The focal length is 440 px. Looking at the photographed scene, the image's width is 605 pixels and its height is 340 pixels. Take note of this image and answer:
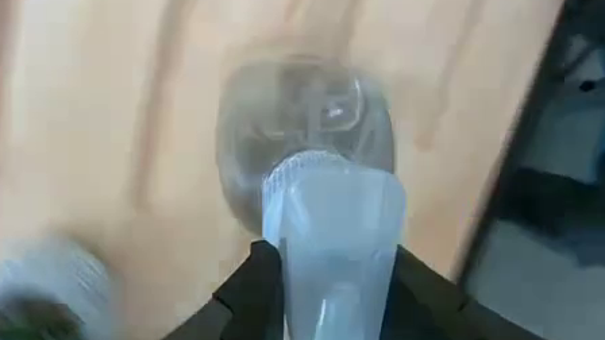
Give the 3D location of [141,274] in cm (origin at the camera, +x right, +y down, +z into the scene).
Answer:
(-13.3, 8.7, 35.3)

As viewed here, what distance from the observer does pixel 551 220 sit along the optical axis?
1.394ft

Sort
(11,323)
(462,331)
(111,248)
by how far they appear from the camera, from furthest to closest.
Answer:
(111,248), (11,323), (462,331)

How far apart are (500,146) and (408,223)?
0.106 metres

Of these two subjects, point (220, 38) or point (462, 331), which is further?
point (220, 38)

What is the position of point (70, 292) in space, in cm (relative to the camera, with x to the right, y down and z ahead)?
(-15.6, 8.2, 28.5)

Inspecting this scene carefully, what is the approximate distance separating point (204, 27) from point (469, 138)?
239 millimetres

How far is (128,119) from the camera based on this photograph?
324 millimetres

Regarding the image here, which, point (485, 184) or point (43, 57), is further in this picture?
point (485, 184)

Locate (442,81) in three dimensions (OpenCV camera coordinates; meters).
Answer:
(0.115, -0.073, 0.369)

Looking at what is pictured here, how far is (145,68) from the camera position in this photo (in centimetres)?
31.8

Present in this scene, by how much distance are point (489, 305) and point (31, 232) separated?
41.7cm

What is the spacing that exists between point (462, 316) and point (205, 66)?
29.4 cm

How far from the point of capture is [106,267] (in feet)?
1.136

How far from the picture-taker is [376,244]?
0.318 feet

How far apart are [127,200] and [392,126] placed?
22.2 cm

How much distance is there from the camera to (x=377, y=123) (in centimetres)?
35.8

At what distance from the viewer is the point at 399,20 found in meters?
0.350

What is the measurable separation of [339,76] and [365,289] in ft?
0.896

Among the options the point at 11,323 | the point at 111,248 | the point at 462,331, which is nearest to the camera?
the point at 462,331

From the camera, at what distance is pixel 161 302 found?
363mm

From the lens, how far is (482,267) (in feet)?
1.385

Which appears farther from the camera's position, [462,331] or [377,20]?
[377,20]
